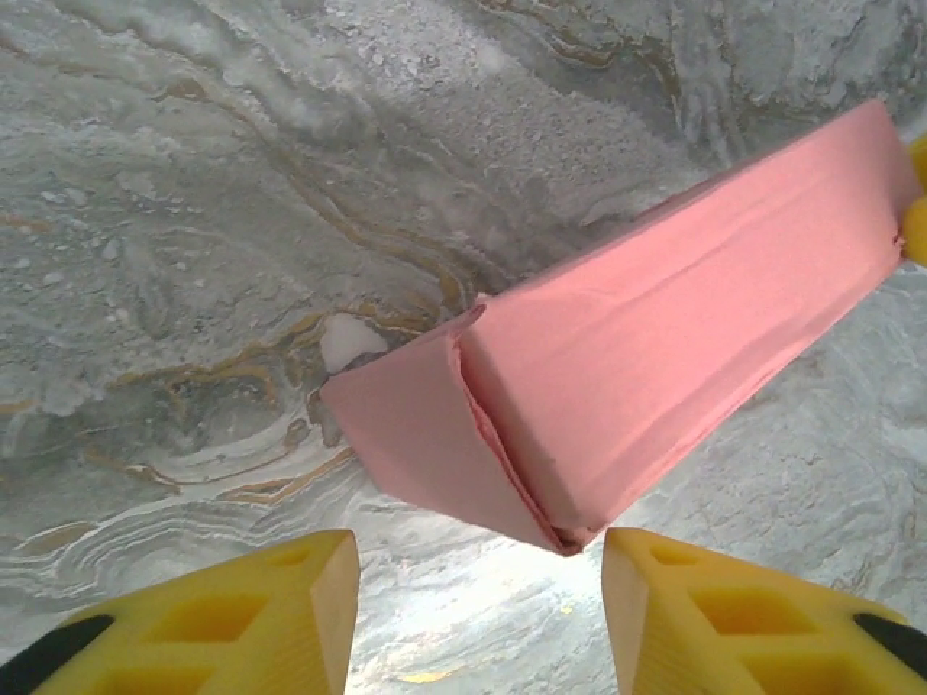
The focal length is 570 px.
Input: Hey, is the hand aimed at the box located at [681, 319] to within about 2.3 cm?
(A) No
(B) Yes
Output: A
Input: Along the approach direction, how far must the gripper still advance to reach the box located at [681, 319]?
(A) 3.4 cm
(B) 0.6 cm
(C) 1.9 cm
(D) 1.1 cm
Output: A
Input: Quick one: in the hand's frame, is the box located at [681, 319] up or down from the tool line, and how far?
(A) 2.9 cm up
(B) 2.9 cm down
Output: A
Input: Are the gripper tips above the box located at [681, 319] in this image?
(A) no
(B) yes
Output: A
